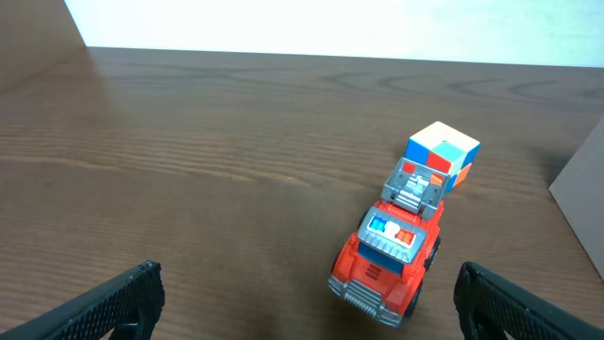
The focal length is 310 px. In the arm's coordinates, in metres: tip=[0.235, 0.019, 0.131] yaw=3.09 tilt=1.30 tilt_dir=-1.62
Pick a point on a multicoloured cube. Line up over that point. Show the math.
Multicoloured cube: at (441, 147)
Where the gripper would land: below the picture
Offset right in the picture ≈ 0.133 m
Offset up in the picture ≈ 0.186 m
Picture right, in the arm's axes = (cos(yaw), sin(yaw)) = (cos(3.09), sin(3.09)) = (-0.999, 0.052)
Picture up, in the arm's axes = (-sin(yaw), cos(yaw)) = (-0.052, -0.999)
Move = offset right * picture right + offset up * picture up = 0.133 * (-0.999, 0.052) + 0.186 * (-0.052, -0.999) = (-0.143, -0.179) m
New position = tip + move = (0.235, 0.019) + (-0.143, -0.179) = (0.092, -0.160) m
Distance to move = sqrt((-0.143)^2 + (-0.179)^2) = 0.229 m
Already lined up (within 0.02 m)? 0.229 >= 0.02, so no
